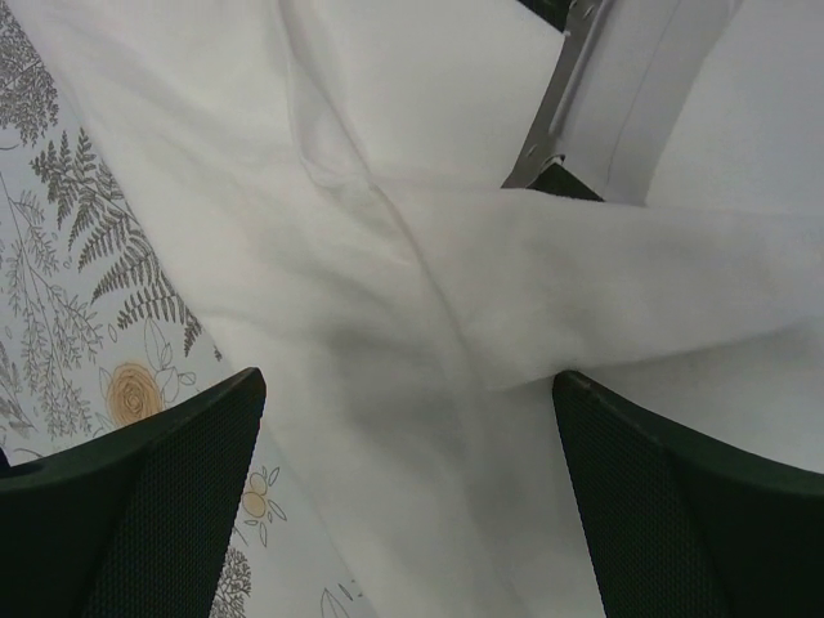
Measured from the camera, the floral tabletop cover at (104,348) is 0.245 metres away.
The axial distance from the jaws to the cloth at (402,295) is 0.030 metres.
The left/right displacement of the floral tabletop cover at (104,348) relative to the tool tip is 0.149 metres left.
In the left-right direction, the cloth at (402,295) is displaced from the claw by 0.002 metres left.
